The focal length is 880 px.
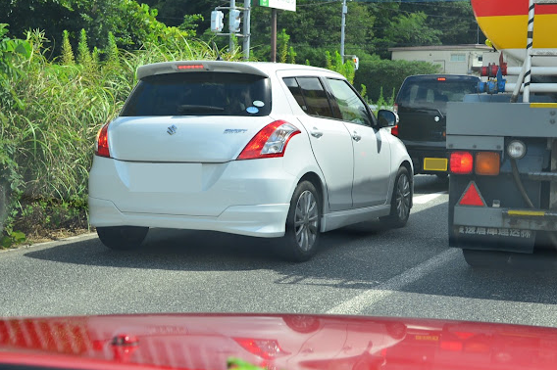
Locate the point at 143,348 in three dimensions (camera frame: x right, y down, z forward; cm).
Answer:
(-30, 36, 195)

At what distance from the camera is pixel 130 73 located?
1116 centimetres

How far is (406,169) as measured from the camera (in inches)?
384

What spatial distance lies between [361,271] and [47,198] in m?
3.29

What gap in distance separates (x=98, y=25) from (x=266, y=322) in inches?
744

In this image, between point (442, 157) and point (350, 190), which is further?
point (442, 157)

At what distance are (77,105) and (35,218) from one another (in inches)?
54.8

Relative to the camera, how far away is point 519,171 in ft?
21.3

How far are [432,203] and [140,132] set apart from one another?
605 cm

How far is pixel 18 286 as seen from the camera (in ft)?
20.9

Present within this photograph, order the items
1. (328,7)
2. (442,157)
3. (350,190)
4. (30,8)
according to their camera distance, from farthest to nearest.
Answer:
1. (328,7)
2. (30,8)
3. (442,157)
4. (350,190)

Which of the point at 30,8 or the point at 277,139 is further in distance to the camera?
the point at 30,8

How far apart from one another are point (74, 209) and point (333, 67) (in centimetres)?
2306

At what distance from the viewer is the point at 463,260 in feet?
25.3

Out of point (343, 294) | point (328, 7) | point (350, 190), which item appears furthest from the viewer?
point (328, 7)

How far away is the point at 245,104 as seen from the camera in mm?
7308

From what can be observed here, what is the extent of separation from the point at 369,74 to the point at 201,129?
69660 mm

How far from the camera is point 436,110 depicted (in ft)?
45.5

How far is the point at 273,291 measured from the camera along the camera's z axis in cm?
634

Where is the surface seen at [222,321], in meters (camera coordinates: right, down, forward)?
(-0.17, 0.41, 2.64)

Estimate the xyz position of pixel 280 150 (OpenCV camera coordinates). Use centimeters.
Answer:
(2, -28, 710)

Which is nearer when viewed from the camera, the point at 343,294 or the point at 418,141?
the point at 343,294

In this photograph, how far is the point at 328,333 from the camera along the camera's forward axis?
2.54 meters
